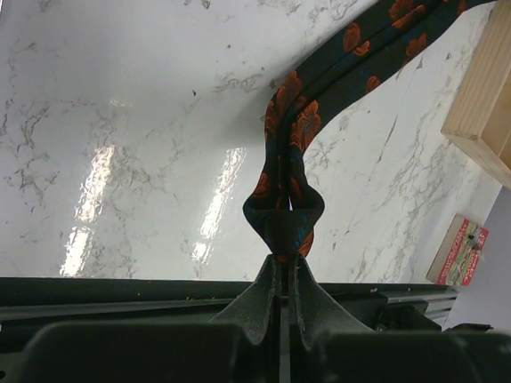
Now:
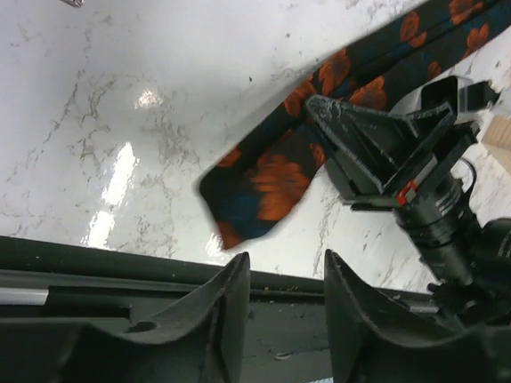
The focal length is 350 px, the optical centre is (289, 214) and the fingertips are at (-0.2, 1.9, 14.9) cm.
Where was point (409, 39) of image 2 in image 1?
[352, 49]
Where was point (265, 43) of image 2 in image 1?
[206, 56]
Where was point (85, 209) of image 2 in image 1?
[31, 239]
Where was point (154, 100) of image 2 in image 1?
[94, 122]
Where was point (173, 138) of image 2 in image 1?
[119, 159]
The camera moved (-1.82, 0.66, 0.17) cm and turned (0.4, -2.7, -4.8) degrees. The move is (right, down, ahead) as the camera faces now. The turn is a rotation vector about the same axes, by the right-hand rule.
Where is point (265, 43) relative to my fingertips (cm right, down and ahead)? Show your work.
Same point in image 1: (206, 56)
Lens distortion: small
Corrected for the turn = (206, 56) rotated by (-0.4, 2.7, 4.8) degrees = (237, 55)
Shift in x = 237 - 265 = -28 px
Pixels from centre = 237 - 289 = -52 px
Depth = (focal length × move right - pixels from centre × move ahead) / shift = (350 × (-1.82) - (-52) × 0.17) / (-28) = (-637 - (-8.84)) / (-28) = -628.16 / (-28) = 22.4 cm
Right of the camera ≈ -1.5 cm
Down from the camera ≈ -11.1 cm
From the fingertips = (right, down, depth) - fingertips = (-1.5, -11.1, 22.4) - (-0.2, 1.9, 14.9) = (-1.3, -13.0, 7.5) cm
Would closing now pinch that exact spot? no
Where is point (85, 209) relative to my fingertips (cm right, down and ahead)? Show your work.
Same point in image 1: (31, 239)
Lens distortion: small
Corrected for the turn = (31, 239) rotated by (-0.4, 2.7, 4.8) degrees = (54, 220)
Shift in x = 54 - 85 = -31 px
Pixels from centre = 54 - 289 = -235 px
Depth = (focal length × move right - pixels from centre × move ahead) / shift = (350 × (-1.82) - (-235) × 0.17) / (-31) = (-637 - (-39.95)) / (-31) = -597.05 / (-31) = 19.3 cm
Right of the camera ≈ -11.4 cm
Down from the camera ≈ -0.3 cm
From the fingertips = (right, down, depth) - fingertips = (-11.4, -0.3, 19.3) - (-0.2, 1.9, 14.9) = (-11.2, -2.2, 4.4) cm
Would closing now pinch that exact spot? no
